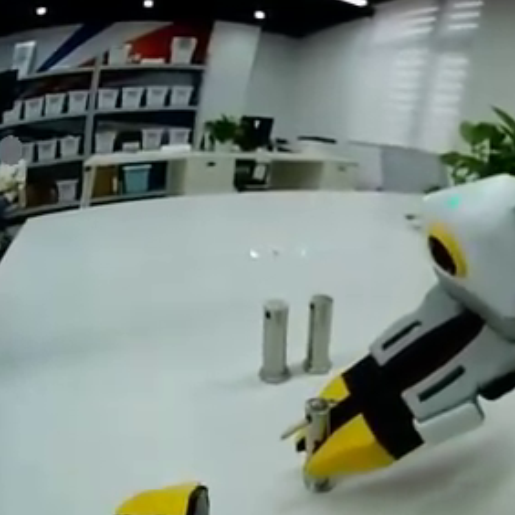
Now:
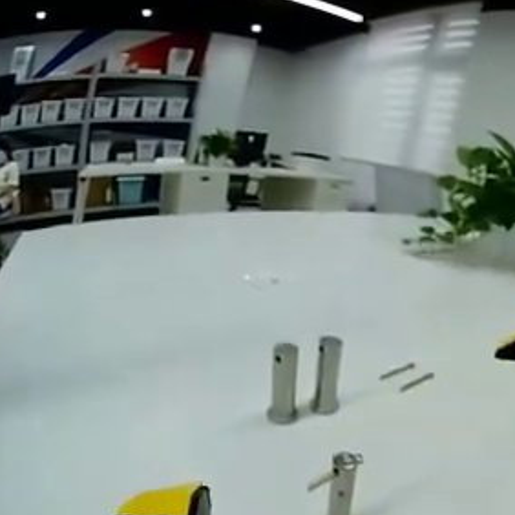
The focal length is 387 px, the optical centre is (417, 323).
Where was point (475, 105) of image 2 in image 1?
[481, 86]
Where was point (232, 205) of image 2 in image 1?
[239, 189]
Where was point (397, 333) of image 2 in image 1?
[396, 300]
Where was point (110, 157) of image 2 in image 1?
[116, 147]
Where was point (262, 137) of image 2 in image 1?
[267, 122]
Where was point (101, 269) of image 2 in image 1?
[105, 248]
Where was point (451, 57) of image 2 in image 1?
[457, 39]
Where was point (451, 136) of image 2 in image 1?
[458, 117]
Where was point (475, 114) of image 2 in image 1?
[481, 94]
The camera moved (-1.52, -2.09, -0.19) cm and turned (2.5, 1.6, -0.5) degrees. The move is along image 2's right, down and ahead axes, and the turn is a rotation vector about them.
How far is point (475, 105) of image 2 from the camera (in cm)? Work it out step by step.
Same point in image 1: (481, 86)
Lens distortion: too large to triangulate
Estimated depth ≈ 283.9 cm
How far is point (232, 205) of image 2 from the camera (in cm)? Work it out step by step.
Same point in image 1: (239, 189)
Lens distortion: too large to triangulate
Estimated depth ≈ 361.1 cm
